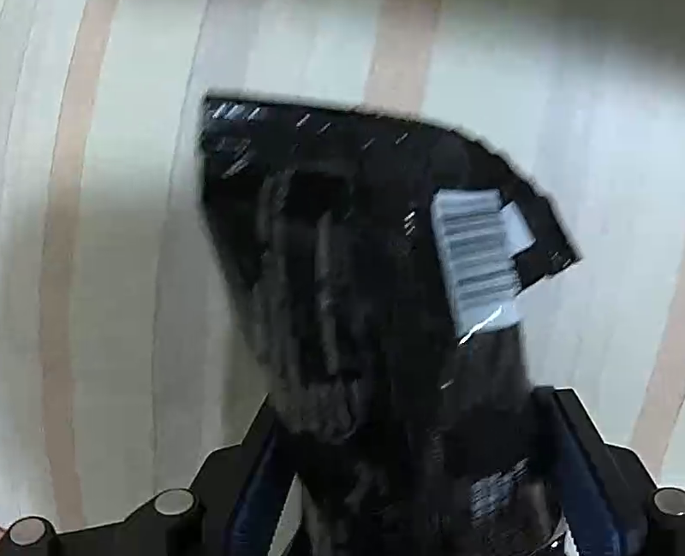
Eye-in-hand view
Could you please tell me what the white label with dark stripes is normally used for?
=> Scanning to identify a product
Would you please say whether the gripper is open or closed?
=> Partly open, closed around an item
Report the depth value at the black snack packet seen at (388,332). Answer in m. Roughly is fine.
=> 0.08
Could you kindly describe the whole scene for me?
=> A dark gripper with two jaws is holding a shiny black packet that has a white barcode label on it. Behind it is a pale surface with wavy stripes in cream, grey and pinkish tan. The picture is somewhat blurry, so the printing on the packet can't be read.
